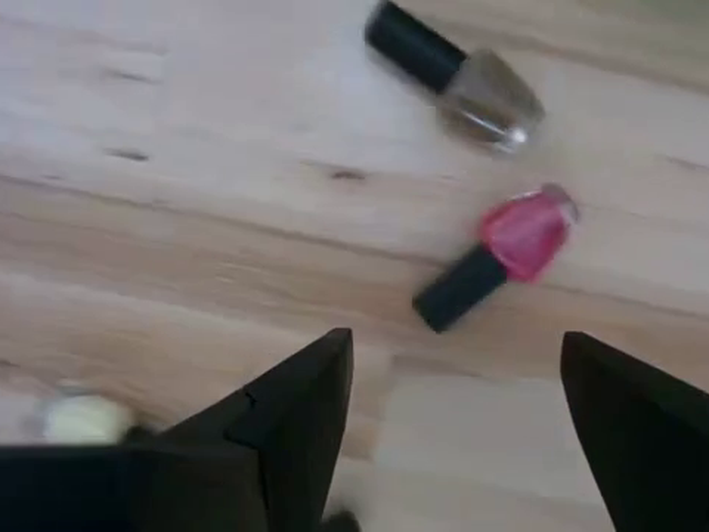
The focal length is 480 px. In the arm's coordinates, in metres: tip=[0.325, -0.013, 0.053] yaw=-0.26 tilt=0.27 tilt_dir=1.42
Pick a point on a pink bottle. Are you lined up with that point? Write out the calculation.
Pink bottle: at (499, 256)
Spot straight below the gripper: (450, 314)
Gap right in the image ≈ 0.015 m
Gap up in the image ≈ 0.020 m
Image right, in the arm's axes = (cos(yaw), sin(yaw)) = (cos(-0.26), sin(-0.26)) = (0.966, -0.257)
Image up, in the arm's axes = (-sin(yaw), cos(yaw)) = (0.257, 0.966)
Move = gap right × image right + gap up × image up = 0.015 × (0.966, -0.257) + 0.020 × (0.257, 0.966) = (0.020, 0.015) m
New position = tip + move = (0.325, -0.013) + (0.020, 0.015) = (0.345, 0.002) m
Distance to move = √(0.020² + 0.015²) = 0.025 m
Lined up (within 0.02 m)? 0.025 ≥ 0.02, so no
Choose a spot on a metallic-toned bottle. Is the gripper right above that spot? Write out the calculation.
Metallic-toned bottle: at (457, 77)
Spot straight below the gripper: (450, 314)
Gap right in the image ≈ 0.001 m
Gap up in the image ≈ 0.075 m
Image right, in the arm's axes = (cos(yaw), sin(yaw)) = (cos(-0.26), sin(-0.26)) = (0.966, -0.257)
Image up, in the arm's axes = (-sin(yaw), cos(yaw)) = (0.257, 0.966)
Move = gap right × image right + gap up × image up = 0.001 × (0.966, -0.257) + 0.075 × (0.257, 0.966) = (0.020, 0.072) m
New position = tip + move = (0.325, -0.013) + (0.020, 0.072) = (0.345, 0.059) m
Distance to move = √(0.020² + 0.072²) = 0.075 m
Lined up (within 0.02 m)? 0.075 ≥ 0.02, so no
